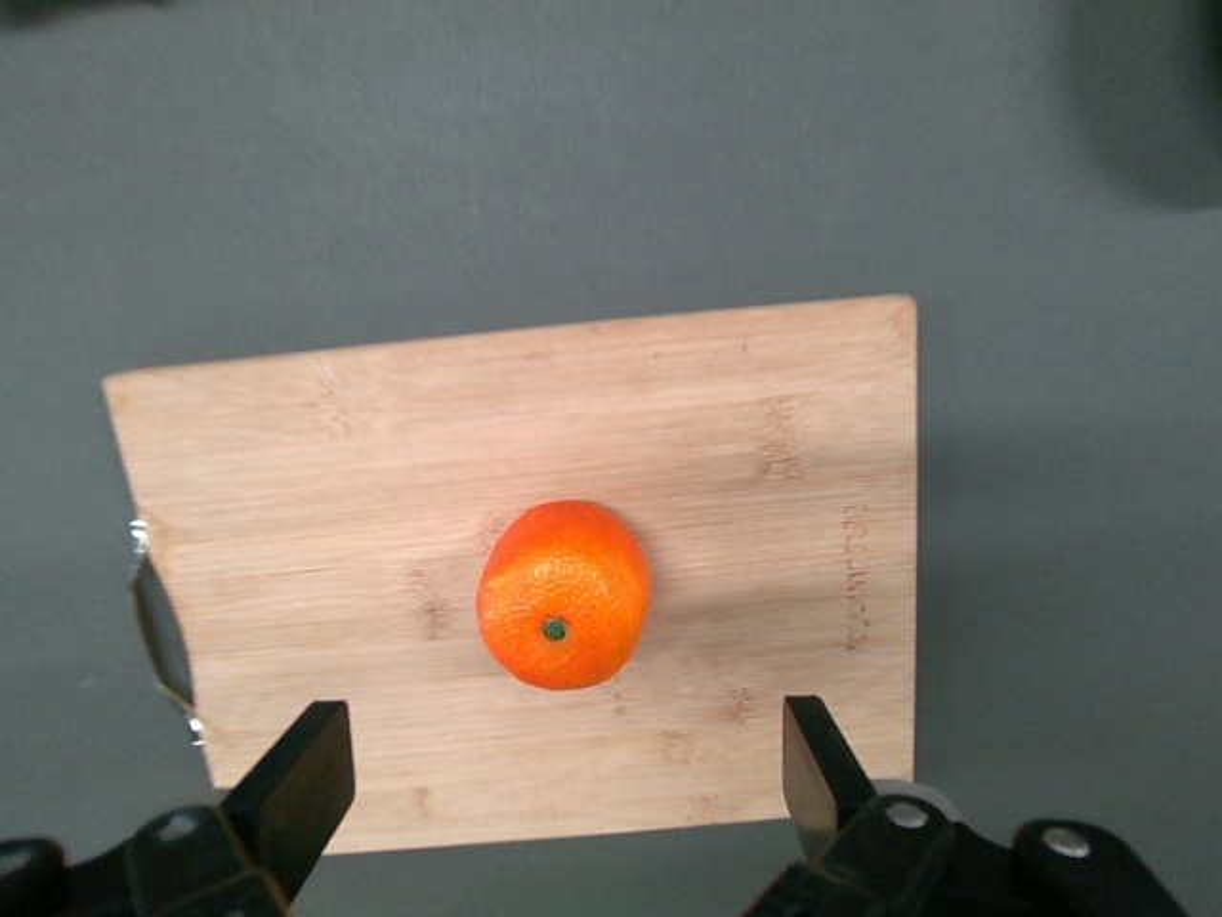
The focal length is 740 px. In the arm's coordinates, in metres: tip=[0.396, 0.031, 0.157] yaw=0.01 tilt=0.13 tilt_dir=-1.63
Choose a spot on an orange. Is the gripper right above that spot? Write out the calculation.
Orange: pixel (562, 600)
Where the gripper would land: (590, 574)
Error right in the picture ≈ -0.010 m
Error up in the picture ≈ -0.009 m
Picture right, in the arm's axes = (cos(yaw), sin(yaw)) = (cos(0.01), sin(0.01)) = (1.000, 0.010)
Picture up, in the arm's axes = (-sin(yaw), cos(yaw)) = (-0.010, 1.000)
Move = error right × picture right + error up × picture up = -0.010 × (1.000, 0.010) + (-0.009) × (-0.010, 1.000) = (-0.010, -0.009) m
New position = tip + move = (0.396, 0.031) + (-0.010, -0.009) = (0.386, 0.022) m
Distance to move = √((-0.010)² + (-0.009)²) = 0.013 m
Lined up (within 0.02 m)? 0.013 < 0.02, so yes
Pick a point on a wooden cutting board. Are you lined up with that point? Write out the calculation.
Wooden cutting board: pixel (325, 495)
Where the gripper would land: (590, 574)
Error right in the picture ≈ -0.115 m
Error up in the picture ≈ 0.017 m
Picture right, in the arm's axes = (cos(yaw), sin(yaw)) = (cos(0.01), sin(0.01)) = (1.000, 0.010)
Picture up, in the arm's axes = (-sin(yaw), cos(yaw)) = (-0.010, 1.000)
Move = error right × picture right + error up × picture up = -0.115 × (1.000, 0.010) + 0.017 × (-0.010, 1.000) = (-0.115, 0.016) m
New position = tip + move = (0.396, 0.031) + (-0.115, 0.016) = (0.281, 0.047) m
Distance to move = √((-0.115)² + 0.016²) = 0.116 m
Lined up (within 0.02 m)? 0.116 ≥ 0.02, so no
